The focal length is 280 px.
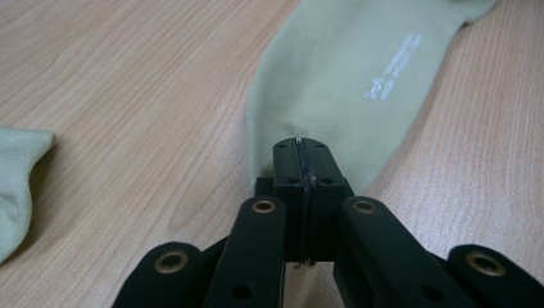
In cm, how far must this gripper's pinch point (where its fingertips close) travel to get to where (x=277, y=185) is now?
3.9

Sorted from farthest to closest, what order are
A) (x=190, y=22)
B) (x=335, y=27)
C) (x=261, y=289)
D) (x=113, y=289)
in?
(x=190, y=22) > (x=335, y=27) > (x=113, y=289) > (x=261, y=289)

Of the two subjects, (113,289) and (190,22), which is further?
(190,22)

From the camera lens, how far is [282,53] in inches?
4.83

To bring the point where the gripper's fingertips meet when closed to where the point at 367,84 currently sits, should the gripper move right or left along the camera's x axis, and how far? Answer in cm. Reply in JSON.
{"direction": "right", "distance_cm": 3.2}

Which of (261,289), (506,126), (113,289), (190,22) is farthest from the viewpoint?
(190,22)

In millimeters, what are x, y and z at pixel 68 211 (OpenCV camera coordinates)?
(-85, 24, 116)

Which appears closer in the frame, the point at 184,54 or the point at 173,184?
the point at 173,184

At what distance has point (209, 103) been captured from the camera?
0.461ft

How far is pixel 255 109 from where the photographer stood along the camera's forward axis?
0.11m

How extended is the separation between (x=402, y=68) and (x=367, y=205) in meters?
0.09

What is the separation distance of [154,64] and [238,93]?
0.185 feet

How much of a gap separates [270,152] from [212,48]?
3.52 inches

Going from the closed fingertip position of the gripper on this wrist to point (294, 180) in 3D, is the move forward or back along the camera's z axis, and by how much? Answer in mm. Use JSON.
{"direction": "back", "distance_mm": 35}

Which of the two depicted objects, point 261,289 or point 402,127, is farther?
point 402,127

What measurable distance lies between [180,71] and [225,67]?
0.03 m

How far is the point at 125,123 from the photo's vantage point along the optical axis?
13.8cm

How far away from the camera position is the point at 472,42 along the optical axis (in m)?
0.15

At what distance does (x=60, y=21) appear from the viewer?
0.622 feet

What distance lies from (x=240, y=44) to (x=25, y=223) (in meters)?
0.13

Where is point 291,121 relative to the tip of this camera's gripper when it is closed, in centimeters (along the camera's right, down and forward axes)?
(-0.2, -2.1, -0.2)

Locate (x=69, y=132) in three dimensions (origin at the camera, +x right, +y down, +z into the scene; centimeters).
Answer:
(-10.1, -1.1, 13.8)

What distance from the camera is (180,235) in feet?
0.35

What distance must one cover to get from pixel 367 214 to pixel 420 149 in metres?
0.07

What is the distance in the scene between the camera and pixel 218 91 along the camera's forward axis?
144 mm

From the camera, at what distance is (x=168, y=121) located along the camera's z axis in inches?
5.37

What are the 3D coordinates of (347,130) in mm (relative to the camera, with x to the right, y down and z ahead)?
(28, -9, 106)
